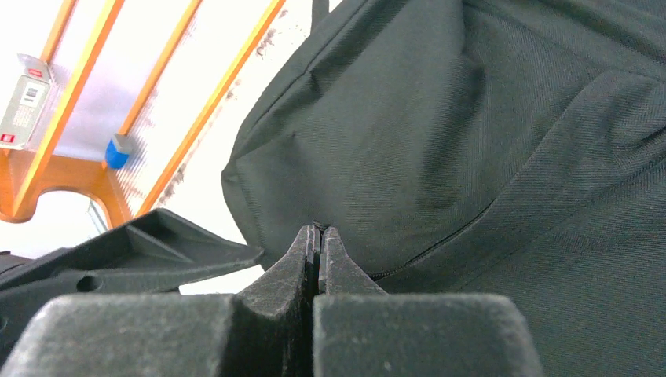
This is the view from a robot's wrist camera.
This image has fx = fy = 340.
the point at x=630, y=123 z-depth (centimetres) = 16.2
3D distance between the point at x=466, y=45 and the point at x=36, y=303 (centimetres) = 26.7
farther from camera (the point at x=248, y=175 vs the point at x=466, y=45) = point at x=248, y=175
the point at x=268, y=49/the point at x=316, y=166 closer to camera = point at x=316, y=166
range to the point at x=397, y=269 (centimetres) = 21.7
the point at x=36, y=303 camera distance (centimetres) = 14.6
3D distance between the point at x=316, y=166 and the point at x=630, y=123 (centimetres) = 18.9
